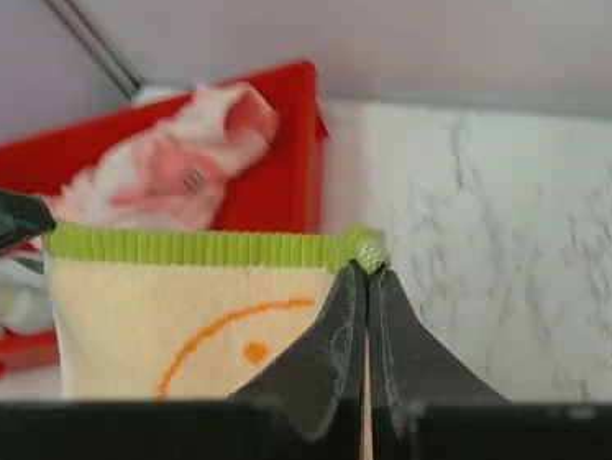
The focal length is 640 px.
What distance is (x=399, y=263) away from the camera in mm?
587

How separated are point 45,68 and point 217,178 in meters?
0.332

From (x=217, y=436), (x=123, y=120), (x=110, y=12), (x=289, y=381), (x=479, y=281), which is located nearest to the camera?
(x=217, y=436)

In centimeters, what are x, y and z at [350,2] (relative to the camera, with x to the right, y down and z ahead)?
(4.4, -22.7, 62.9)

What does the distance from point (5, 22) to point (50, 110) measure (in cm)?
12.3

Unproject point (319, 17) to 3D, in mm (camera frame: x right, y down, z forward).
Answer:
(14, -224, 669)

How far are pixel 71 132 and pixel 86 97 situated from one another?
164mm

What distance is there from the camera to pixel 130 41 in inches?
34.72

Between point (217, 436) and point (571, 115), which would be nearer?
point (217, 436)

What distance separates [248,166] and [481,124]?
10.28 inches

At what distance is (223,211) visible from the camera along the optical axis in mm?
707

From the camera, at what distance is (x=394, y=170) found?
65.3 centimetres

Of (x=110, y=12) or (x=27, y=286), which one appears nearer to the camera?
(x=27, y=286)

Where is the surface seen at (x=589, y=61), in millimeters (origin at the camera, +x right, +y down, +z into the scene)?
(259, -153, 554)

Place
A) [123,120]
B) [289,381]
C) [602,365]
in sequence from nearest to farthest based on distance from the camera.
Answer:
[289,381] → [602,365] → [123,120]

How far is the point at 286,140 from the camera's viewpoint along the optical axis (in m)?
0.721

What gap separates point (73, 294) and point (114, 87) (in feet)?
2.526

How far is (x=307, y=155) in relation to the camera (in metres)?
0.601

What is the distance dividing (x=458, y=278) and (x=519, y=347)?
83mm

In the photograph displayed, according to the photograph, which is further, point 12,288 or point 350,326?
point 12,288

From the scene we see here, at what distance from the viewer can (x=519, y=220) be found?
559 millimetres

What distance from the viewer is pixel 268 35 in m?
0.736

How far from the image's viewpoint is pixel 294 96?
0.697 metres
